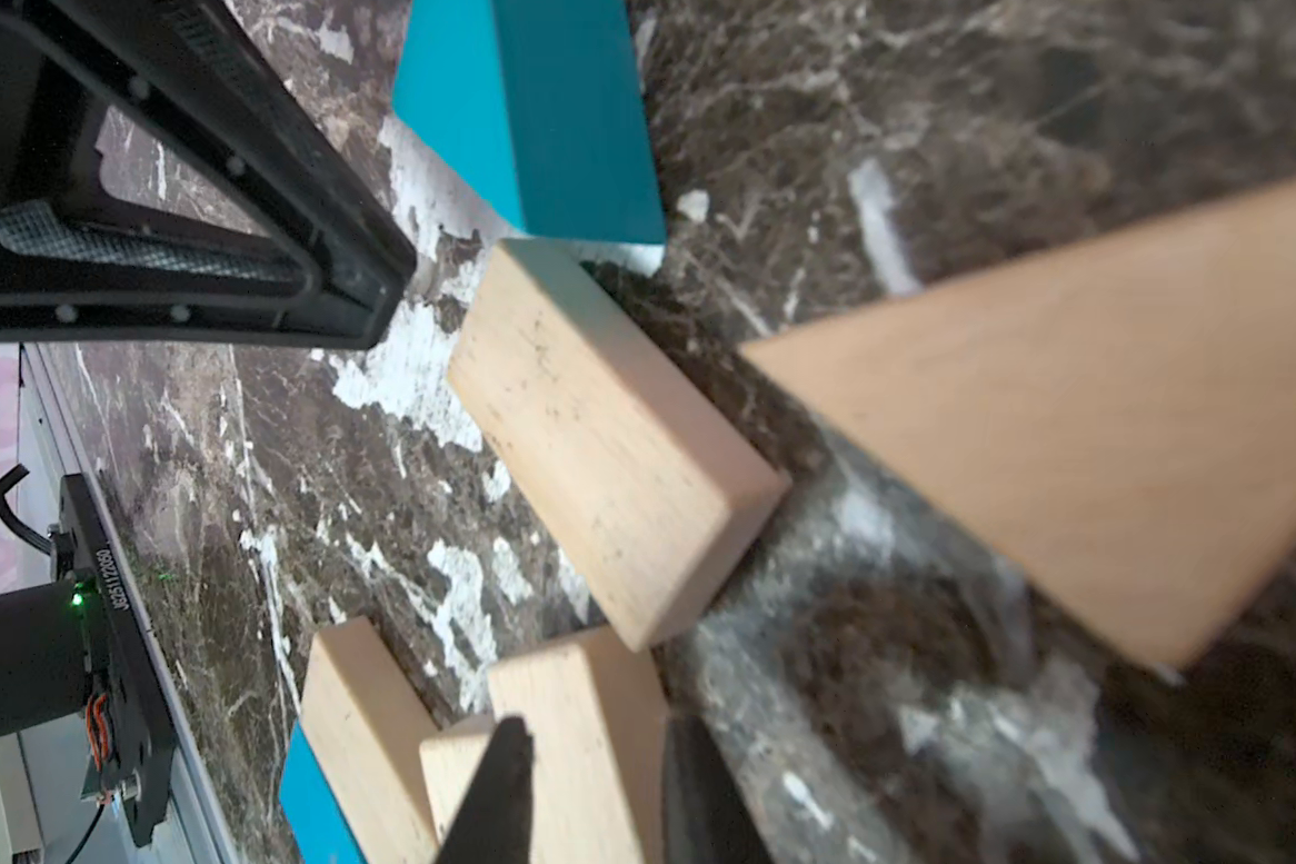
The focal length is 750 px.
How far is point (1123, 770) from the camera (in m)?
0.077
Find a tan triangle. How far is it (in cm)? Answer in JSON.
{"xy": [1152, 379], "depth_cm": 5.0}
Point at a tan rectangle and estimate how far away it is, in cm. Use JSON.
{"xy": [607, 452], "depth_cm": 10.8}
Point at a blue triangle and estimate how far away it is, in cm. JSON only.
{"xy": [524, 46], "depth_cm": 10.3}
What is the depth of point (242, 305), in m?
0.128
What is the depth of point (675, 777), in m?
0.081
